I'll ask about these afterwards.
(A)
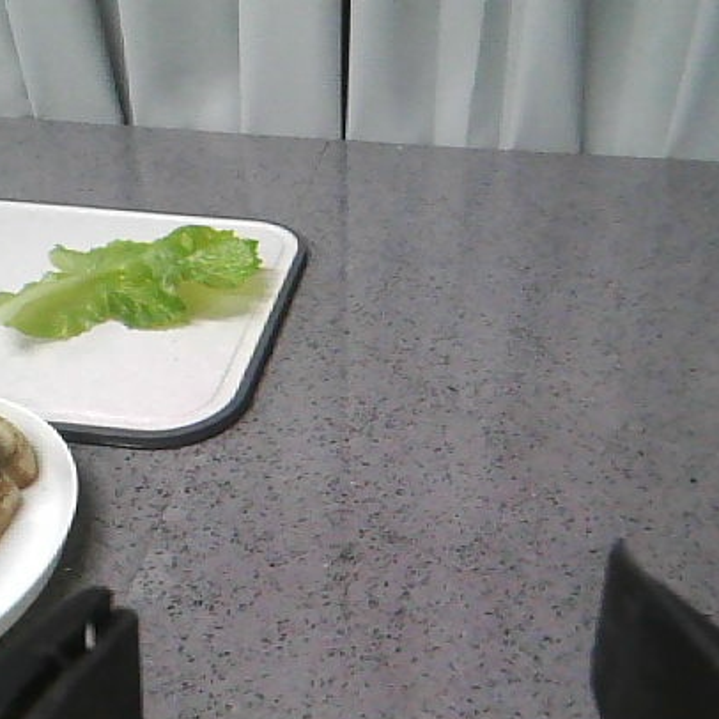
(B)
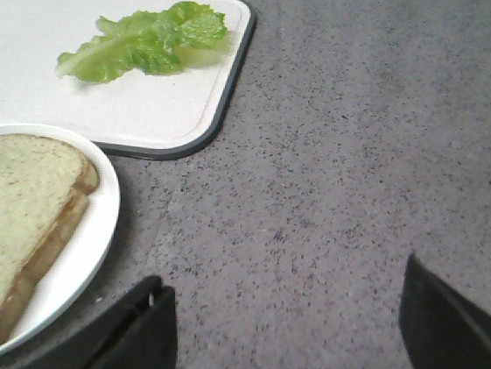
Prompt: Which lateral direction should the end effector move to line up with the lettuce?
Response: left

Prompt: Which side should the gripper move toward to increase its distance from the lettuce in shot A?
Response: right

